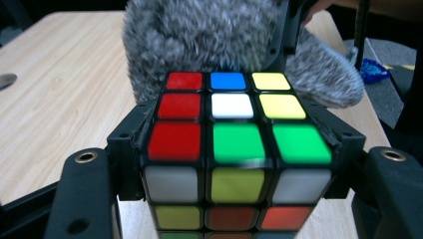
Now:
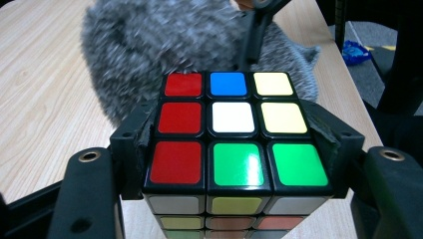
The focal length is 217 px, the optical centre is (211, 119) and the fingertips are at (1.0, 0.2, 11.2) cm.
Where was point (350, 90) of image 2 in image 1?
[366, 109]
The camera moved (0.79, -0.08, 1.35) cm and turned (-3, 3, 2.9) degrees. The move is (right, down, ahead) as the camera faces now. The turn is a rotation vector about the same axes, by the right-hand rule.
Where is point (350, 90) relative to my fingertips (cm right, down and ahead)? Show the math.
Same point in image 1: (366, 109)
Lens distortion: small
Without the rotation = (366, 109) rotated by (3, -3, -2.9) degrees = (349, 91)
Disparity in x = 349 - 350 = -1 px, too small to triangulate
Depth ≈ 23.8 cm
Right of the camera ≈ 15.4 cm
Down from the camera ≈ -3.3 cm
Offset = (right, down, depth) - fingertips = (15.4, -3.3, 23.8) - (1.0, 0.2, 11.2) = (14.4, -3.5, 12.6) cm
Is that point where the fingertips would close? no
